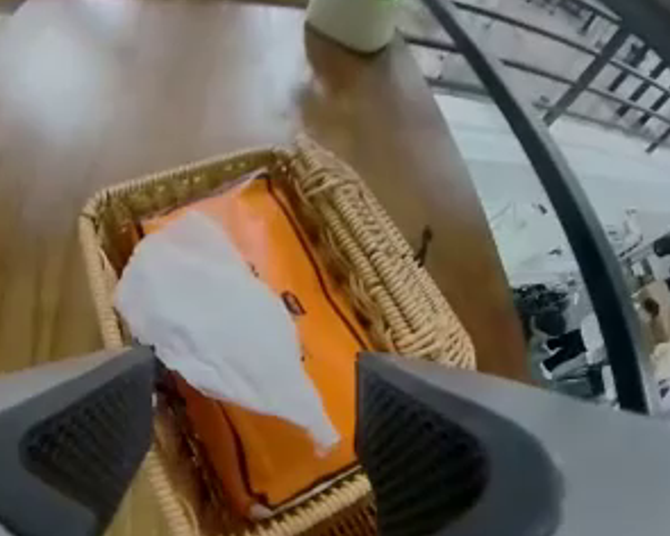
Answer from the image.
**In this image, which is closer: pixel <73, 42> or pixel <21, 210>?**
Pixel <21, 210>.

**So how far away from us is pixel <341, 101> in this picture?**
Approx. 37.2 cm.

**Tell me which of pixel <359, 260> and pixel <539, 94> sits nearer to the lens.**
Pixel <359, 260>.

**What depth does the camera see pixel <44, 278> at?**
Approx. 20.0 cm.

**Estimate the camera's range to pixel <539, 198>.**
Approx. 241.0 cm.

